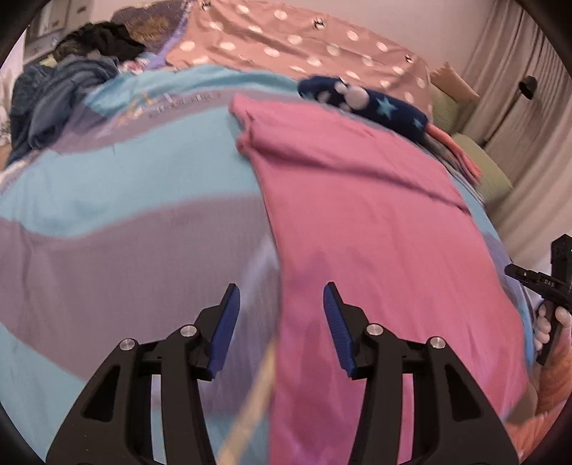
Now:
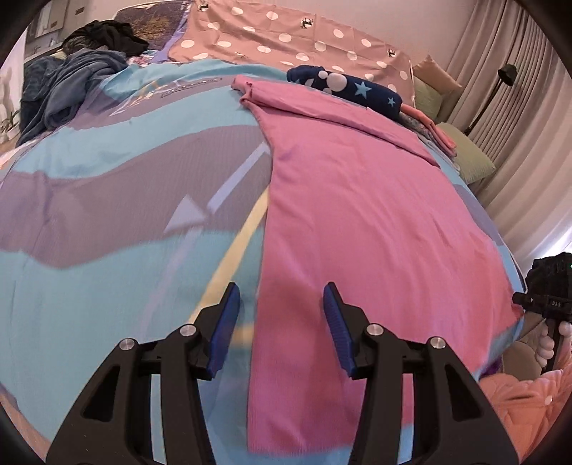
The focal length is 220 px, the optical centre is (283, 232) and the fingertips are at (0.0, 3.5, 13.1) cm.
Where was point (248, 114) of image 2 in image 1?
[248, 169]
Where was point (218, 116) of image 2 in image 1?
[212, 165]
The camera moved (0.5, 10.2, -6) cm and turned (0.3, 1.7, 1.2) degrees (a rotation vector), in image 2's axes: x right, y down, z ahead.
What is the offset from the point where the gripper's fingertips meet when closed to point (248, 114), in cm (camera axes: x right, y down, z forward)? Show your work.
In image 1: (248, 169)
Lens distortion: too large to triangulate
Depth: about 26.9 cm
Right of the camera: about -4.8 cm
Down from the camera: about -16.1 cm
From the fingertips = (right, down, depth) - fingertips = (-4.8, -16.1, 26.9) - (0.0, 3.5, 13.1) = (-4.8, -19.6, 13.8) cm
Between the fingers? no
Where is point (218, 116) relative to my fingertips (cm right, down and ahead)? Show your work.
In image 1: (212, 165)
Lens distortion: too large to triangulate
Depth: about 26.8 cm
Right of the camera: about -9.0 cm
Down from the camera: about -16.2 cm
From the fingertips = (right, down, depth) - fingertips = (-9.0, -16.2, 26.8) - (0.0, 3.5, 13.1) = (-9.0, -19.7, 13.7) cm
Between the fingers? no
